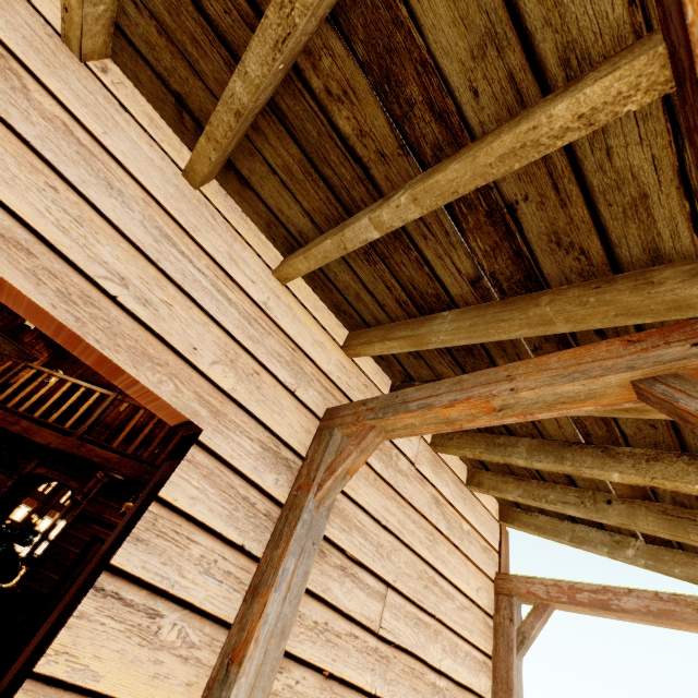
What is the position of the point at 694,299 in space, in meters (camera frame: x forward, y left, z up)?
(1.09, -1.08, 0.16)

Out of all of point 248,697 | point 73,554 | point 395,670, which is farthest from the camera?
point 73,554

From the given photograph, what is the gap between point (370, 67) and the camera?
1.22 m

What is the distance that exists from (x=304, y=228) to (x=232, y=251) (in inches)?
17.2

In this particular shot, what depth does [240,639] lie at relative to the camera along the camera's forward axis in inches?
54.2

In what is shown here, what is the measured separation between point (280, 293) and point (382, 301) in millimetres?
639

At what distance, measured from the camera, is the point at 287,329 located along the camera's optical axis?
7.07 feet

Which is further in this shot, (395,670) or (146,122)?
(395,670)

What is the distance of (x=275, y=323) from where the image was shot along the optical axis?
2098 mm

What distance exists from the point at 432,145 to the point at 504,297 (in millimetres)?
756

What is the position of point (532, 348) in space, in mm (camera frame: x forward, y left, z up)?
(1810, -953, 3)

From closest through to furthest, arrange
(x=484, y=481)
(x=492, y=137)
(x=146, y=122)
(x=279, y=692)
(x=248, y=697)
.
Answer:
1. (x=492, y=137)
2. (x=248, y=697)
3. (x=279, y=692)
4. (x=146, y=122)
5. (x=484, y=481)

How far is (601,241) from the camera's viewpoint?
1271 mm

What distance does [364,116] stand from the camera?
1.36 meters

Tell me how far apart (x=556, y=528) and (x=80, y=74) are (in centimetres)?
455

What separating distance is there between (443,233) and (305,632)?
2.00 meters

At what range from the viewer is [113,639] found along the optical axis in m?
1.18

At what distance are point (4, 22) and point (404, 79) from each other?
1720 mm

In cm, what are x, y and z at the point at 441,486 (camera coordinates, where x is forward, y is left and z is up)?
(293, -77, -116)

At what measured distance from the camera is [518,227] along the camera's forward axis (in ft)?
4.54

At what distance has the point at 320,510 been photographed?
5.73ft

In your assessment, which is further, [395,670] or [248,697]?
[395,670]

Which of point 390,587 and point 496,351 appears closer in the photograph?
point 496,351
